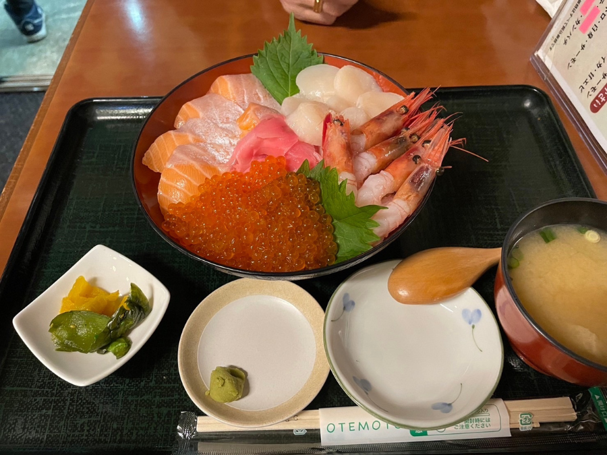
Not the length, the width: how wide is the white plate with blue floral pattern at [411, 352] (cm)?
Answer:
10.1 centimeters
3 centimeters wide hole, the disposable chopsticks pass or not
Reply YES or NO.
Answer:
YES
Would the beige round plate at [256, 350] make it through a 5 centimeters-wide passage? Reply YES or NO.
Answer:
NO
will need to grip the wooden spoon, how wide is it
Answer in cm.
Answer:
3.0 centimeters
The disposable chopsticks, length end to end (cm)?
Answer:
19.9 centimeters
